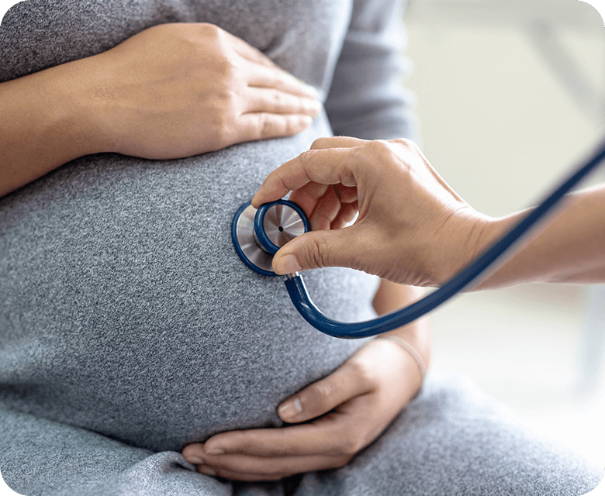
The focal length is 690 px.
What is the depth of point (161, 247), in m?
0.404
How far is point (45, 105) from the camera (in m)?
0.404
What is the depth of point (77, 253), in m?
0.405
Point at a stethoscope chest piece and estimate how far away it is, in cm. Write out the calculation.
Pixel: (266, 232)
Opposite edges: (239, 255), (297, 205)
Size in the image = sqrt((297 - 239)^2 + (255 - 205)^2) = 77 px
Actual size ≈ 4.6 cm
Depth = focal length * actual size / size in the image = 690 * 4.6 / 77 = 41.2 cm
